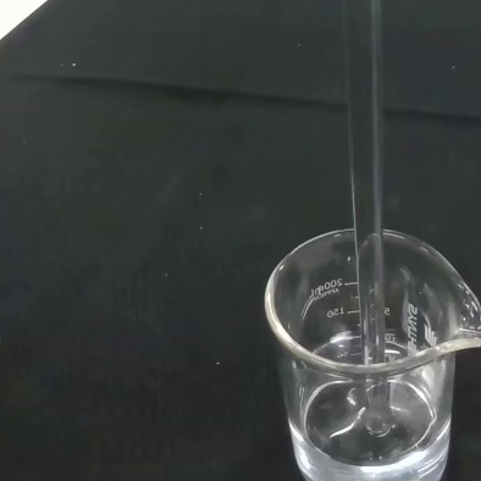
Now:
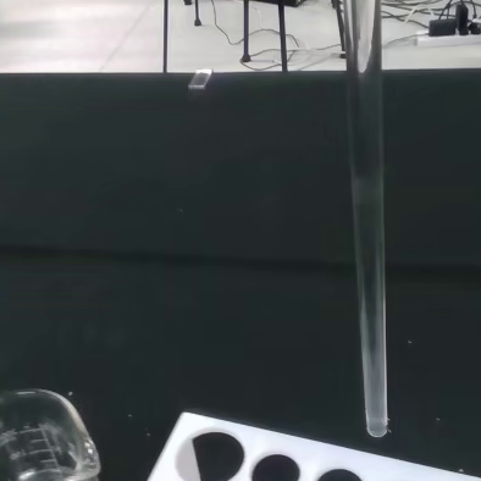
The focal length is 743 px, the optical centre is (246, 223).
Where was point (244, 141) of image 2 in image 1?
out of view
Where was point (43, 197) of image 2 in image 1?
[281, 45]
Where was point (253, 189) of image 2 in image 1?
out of view
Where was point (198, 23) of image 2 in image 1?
out of view
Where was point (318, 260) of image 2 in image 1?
out of view
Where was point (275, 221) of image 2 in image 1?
out of view
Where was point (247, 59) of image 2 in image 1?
out of view
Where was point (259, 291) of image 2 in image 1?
out of view
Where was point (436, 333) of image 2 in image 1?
out of view
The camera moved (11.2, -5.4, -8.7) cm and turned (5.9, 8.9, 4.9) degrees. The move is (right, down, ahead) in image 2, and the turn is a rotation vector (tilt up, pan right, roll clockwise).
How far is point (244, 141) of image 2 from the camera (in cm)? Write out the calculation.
Same point in image 1: out of view, so can't triangulate
Depth ≈ 73.9 cm
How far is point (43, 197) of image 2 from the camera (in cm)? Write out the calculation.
Same point in image 1: (281, 45)
Lens distortion: small
With the camera's turn undone = (281, 45) rotated by (-5.9, -8.9, -4.9) degrees = (154, 126)
Disparity in x = 154 - 43 = 111 px
Pixels from centre = 154 - 246 = -92 px
Depth = (focal length · move right - pixels from centre · move ahead) / disparity = (743 · 11.2 - (-92) · (-8.7)) / 111 = (8321.6 - 800.4) / 111 = 7521.2 / 111 = 67.8 cm
